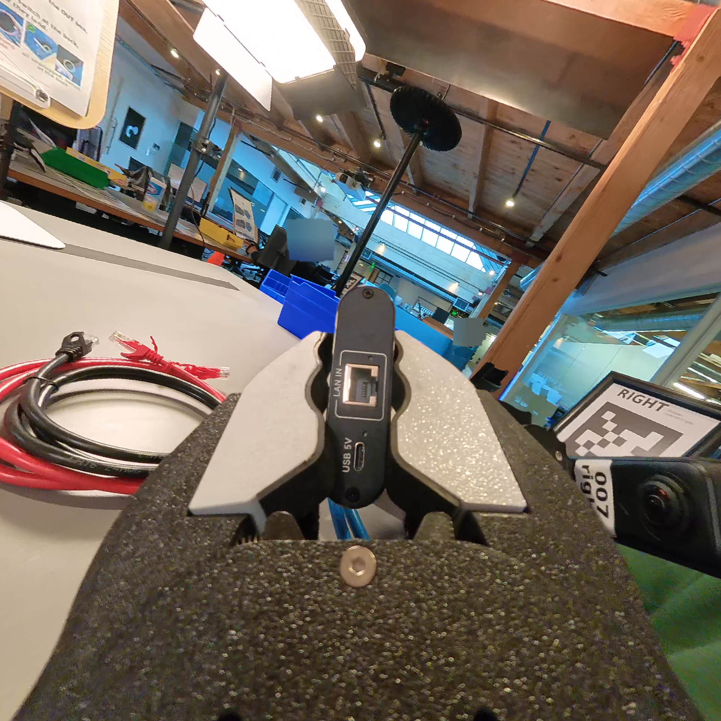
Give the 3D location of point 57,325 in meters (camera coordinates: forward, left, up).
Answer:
(0.254, 0.255, 0.030)

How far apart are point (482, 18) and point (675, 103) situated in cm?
120.2

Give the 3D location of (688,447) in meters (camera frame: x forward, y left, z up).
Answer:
(0.503, -0.546, -0.145)

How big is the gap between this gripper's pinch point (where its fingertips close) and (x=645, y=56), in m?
2.645

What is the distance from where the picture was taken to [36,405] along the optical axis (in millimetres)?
155

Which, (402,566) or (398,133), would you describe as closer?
(402,566)

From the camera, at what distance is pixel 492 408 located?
3.41 inches

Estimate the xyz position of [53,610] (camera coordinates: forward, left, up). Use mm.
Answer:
(108, 109, -89)

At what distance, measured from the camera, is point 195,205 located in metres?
4.362

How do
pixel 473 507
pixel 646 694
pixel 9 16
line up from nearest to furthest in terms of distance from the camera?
pixel 646 694
pixel 473 507
pixel 9 16

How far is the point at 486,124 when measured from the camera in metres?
3.055

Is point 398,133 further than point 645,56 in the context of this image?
Yes

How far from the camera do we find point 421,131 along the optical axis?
5.192ft

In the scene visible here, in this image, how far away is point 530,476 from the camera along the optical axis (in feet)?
0.224

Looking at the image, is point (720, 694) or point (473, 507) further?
point (720, 694)

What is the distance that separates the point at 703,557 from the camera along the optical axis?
0.118 m

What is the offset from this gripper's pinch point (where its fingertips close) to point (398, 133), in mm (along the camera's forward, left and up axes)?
(4642, -598, 3576)

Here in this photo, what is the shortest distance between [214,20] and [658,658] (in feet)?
3.132

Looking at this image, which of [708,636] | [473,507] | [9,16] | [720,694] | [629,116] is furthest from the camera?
[629,116]

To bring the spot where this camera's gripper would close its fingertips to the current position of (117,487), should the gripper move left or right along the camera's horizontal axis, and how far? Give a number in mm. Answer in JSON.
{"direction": "left", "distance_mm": 118}

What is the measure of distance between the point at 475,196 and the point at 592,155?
2.068m

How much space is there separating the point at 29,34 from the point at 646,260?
538.0 centimetres

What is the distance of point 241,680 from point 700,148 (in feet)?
9.768

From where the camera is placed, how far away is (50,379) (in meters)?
0.180

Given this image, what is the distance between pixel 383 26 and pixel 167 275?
2584mm

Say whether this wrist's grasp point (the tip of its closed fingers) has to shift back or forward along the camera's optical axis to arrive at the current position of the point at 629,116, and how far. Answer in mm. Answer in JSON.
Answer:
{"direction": "forward", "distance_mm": 2118}

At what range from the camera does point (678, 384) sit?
10.404 ft
